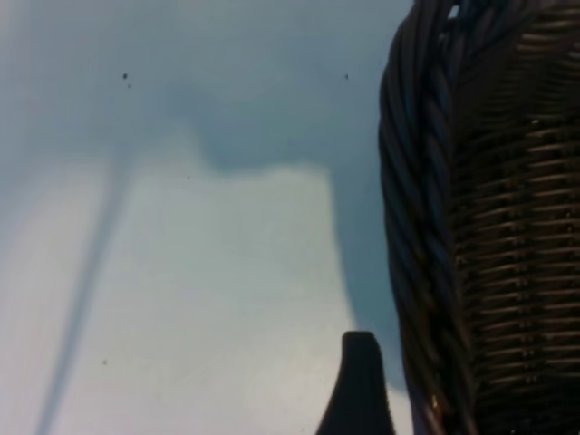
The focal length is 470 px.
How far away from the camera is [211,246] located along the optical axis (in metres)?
0.203

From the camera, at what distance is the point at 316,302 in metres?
0.207

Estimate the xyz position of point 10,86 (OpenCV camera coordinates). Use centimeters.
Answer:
(-11.7, -4.9, 19.3)

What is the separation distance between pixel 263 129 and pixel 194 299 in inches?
3.16

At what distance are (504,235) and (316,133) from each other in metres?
0.093

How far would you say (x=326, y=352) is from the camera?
0.210 metres

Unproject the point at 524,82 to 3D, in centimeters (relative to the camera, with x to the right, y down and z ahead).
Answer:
(9.3, -5.0, 19.1)

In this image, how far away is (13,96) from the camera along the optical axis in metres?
0.193

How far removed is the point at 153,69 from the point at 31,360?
0.455 ft

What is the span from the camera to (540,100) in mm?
196

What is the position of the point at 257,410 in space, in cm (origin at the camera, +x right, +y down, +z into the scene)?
(-1.7, 9.3, 21.4)

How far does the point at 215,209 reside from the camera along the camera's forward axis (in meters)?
0.201

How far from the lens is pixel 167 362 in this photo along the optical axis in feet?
0.689

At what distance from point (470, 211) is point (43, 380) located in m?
0.203

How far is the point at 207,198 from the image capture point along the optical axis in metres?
0.200

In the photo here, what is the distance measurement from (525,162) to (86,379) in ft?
0.704

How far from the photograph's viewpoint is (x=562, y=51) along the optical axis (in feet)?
0.615
